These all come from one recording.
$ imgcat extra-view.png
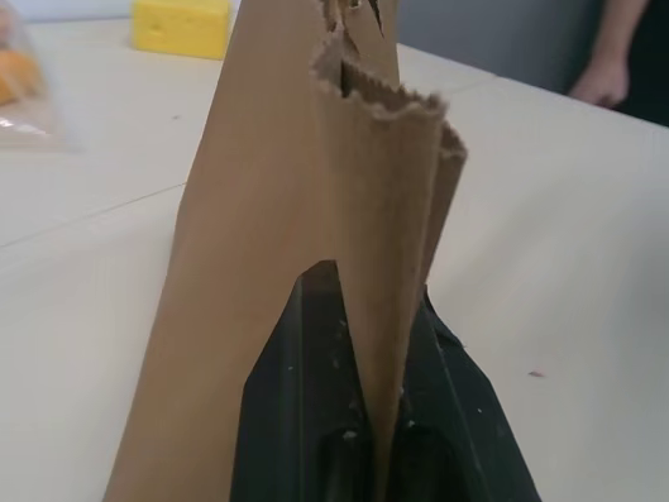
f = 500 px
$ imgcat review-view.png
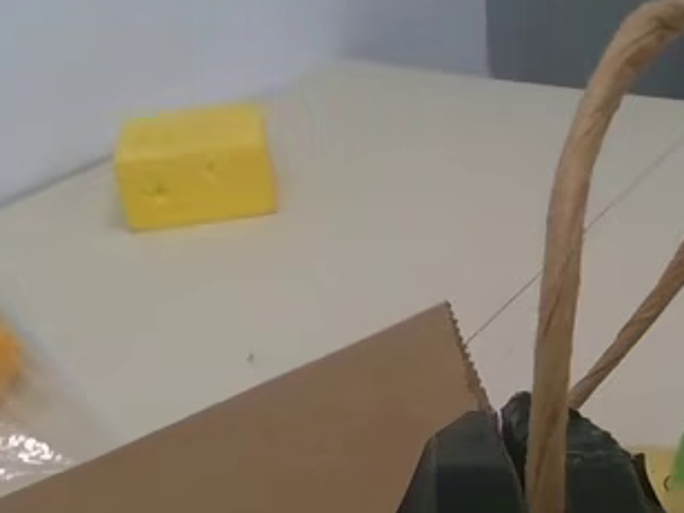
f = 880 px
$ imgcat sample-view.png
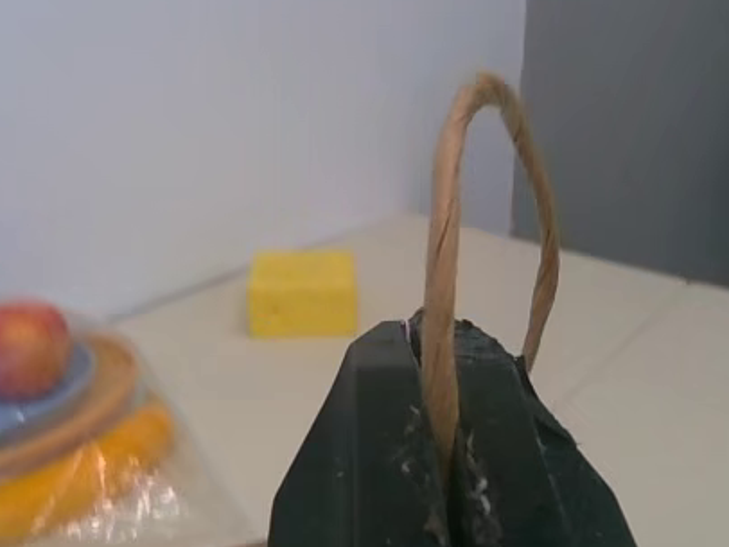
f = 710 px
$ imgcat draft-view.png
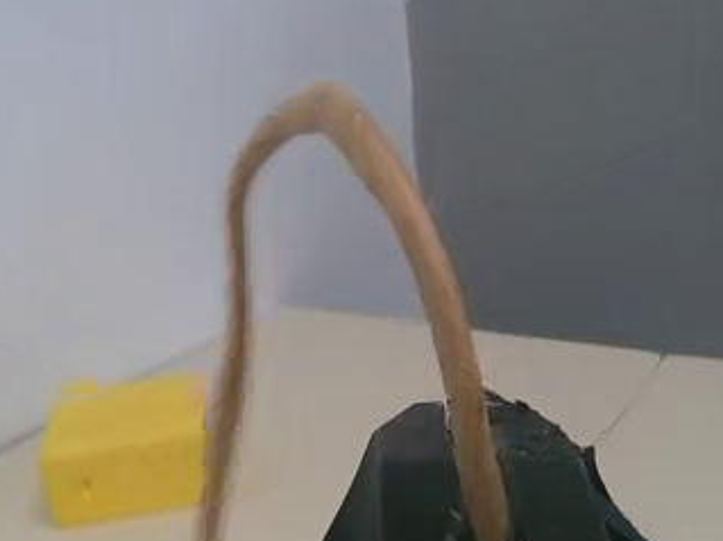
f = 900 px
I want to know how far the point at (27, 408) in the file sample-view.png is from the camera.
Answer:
I'd estimate 412mm.
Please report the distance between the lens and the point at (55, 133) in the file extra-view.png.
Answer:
Depth: 329mm.
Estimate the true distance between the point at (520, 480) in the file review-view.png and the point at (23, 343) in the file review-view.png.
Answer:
Approximately 440mm.
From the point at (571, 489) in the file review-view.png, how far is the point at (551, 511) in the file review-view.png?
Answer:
Straight line: 5mm.
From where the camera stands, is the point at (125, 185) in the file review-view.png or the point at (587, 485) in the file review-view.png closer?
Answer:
The point at (587, 485) in the file review-view.png is the nearer one.
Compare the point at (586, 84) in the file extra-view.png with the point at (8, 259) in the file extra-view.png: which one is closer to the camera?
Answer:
Going with the point at (8, 259) in the file extra-view.png.
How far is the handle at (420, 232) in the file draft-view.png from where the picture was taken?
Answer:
73mm from the camera.
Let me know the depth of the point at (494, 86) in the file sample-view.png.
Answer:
Roughly 83mm.
